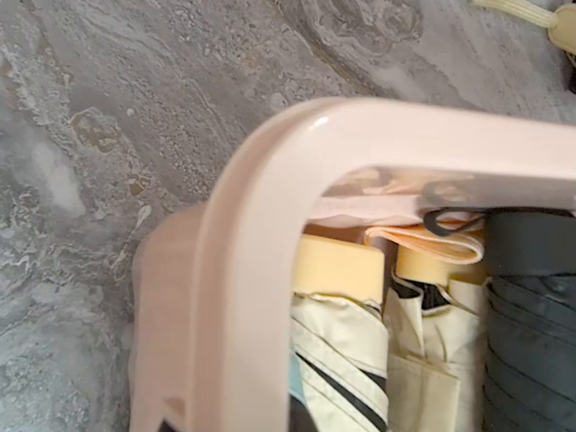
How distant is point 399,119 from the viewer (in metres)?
0.10

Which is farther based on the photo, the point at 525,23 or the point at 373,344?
the point at 525,23

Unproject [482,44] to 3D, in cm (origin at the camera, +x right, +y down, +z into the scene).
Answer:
(12.1, -10.1, 32.5)

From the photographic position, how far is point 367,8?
28.5 centimetres

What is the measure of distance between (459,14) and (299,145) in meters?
0.28

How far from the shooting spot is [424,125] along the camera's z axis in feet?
0.34

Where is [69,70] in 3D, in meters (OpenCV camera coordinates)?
(-0.096, -0.060, 0.211)

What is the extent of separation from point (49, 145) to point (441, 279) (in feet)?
0.56

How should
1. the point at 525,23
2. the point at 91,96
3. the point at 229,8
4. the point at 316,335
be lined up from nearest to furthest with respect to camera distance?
the point at 316,335
the point at 91,96
the point at 229,8
the point at 525,23

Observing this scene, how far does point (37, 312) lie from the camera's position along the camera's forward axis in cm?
20.8

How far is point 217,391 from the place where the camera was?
7.8cm

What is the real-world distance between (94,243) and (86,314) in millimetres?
27

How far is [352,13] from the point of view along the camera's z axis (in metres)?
0.28

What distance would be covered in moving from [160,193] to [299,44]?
105 mm

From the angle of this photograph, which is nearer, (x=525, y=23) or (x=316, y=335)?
(x=316, y=335)

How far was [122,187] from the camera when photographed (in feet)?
0.73

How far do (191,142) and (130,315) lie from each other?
7.7cm

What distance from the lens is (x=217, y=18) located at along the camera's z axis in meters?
0.24

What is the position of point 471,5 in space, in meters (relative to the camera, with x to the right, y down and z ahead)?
(0.114, -0.124, 0.321)

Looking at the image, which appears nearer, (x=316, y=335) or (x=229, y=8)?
(x=316, y=335)

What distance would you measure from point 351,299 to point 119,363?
0.336 feet

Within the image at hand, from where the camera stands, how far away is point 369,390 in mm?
201

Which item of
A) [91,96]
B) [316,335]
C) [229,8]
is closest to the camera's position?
[316,335]
